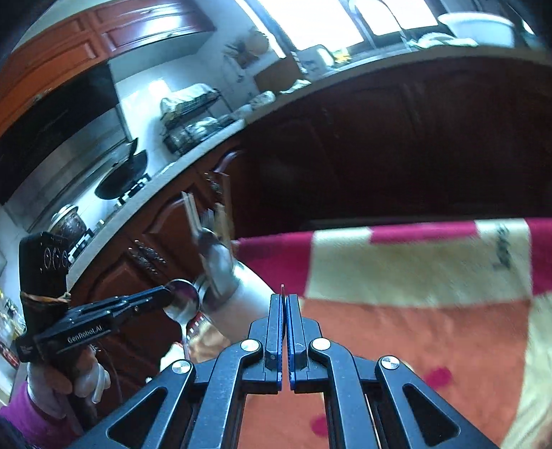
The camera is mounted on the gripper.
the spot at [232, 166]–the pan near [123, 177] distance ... 52.3 cm
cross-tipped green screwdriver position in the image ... cross-tipped green screwdriver not found
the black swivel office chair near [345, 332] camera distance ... can't see any black swivel office chair
